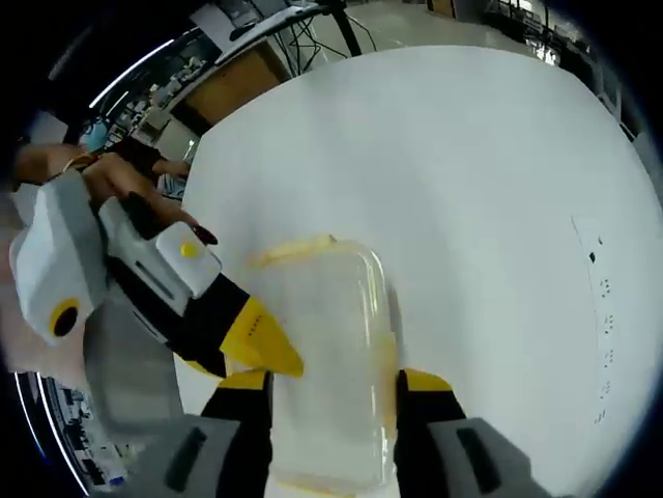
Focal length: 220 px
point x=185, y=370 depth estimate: 25 centimeters
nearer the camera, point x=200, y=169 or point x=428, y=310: point x=428, y=310
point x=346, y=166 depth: 23 centimeters
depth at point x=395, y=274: 19 centimeters
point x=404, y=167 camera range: 21 centimeters
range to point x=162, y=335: 11 centimeters
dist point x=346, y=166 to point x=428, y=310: 18 centimeters
